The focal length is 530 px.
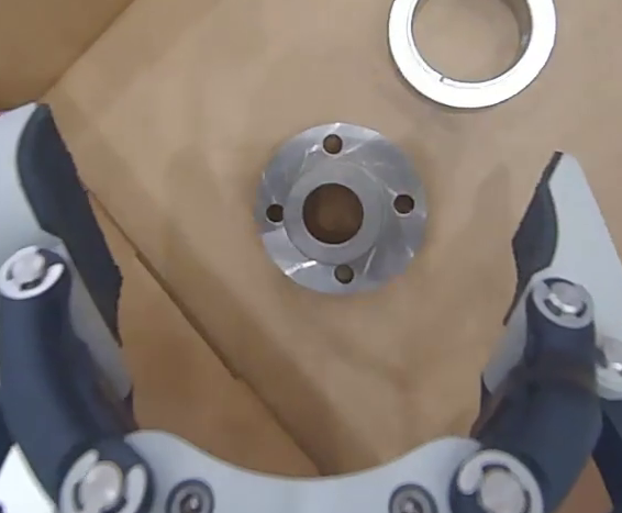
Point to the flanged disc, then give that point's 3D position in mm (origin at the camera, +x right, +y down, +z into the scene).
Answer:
(337, 218), at (9, -13, 176)

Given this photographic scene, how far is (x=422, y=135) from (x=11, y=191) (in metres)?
0.12

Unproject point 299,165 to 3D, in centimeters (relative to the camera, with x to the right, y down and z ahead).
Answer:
(-0.4, -2.9, 17.0)

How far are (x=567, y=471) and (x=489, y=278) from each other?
0.11 metres

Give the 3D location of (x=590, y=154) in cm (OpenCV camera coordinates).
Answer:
(8.8, -3.1, 16.2)

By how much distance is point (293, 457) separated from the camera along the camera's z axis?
182 millimetres

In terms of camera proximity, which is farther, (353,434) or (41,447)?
(353,434)

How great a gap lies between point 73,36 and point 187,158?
0.06 meters

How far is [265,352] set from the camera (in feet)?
0.62

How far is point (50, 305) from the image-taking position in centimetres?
8.0

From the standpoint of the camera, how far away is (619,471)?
82 millimetres

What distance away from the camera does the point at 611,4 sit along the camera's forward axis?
5.96 inches

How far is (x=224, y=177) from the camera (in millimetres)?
183

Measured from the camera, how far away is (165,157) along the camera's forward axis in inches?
7.32

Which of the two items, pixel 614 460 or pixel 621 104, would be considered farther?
pixel 621 104

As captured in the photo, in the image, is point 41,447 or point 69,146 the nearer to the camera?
point 41,447

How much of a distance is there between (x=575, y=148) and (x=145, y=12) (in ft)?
0.51

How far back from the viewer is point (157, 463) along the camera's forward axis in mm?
67
